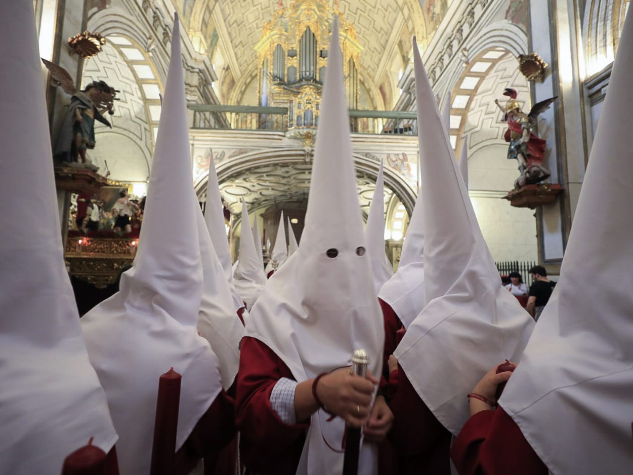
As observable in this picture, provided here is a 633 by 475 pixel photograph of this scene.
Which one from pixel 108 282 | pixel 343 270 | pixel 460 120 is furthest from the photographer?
pixel 460 120

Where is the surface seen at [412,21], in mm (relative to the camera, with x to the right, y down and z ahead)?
(3012, -6811, 12987)

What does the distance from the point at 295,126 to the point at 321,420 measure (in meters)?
10.3

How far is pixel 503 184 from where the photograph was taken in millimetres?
11371

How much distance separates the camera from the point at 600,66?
6053mm

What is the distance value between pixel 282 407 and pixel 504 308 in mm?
902

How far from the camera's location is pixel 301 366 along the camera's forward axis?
4.14ft

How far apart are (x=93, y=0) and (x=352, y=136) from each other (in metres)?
6.40

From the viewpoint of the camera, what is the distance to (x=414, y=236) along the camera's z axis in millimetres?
2566

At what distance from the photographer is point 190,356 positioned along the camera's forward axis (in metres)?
1.44

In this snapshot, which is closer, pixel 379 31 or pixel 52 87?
pixel 52 87

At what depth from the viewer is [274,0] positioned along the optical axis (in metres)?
16.0

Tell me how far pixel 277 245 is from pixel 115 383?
7050 mm

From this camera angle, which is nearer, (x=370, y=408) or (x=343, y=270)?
(x=370, y=408)

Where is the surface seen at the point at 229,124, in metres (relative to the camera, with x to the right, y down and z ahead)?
(-2.84, -3.67, 13.42)

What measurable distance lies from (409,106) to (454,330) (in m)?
13.1

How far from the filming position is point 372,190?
1419 cm

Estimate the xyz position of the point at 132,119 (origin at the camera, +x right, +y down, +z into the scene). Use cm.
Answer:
(-469, -299, 1046)

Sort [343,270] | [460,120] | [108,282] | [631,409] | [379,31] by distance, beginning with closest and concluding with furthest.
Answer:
[631,409] → [343,270] → [108,282] → [460,120] → [379,31]

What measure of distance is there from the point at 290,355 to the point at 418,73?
3.95 ft

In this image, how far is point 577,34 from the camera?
20.6 feet

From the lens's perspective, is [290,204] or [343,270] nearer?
[343,270]

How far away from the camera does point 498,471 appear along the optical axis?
101 centimetres
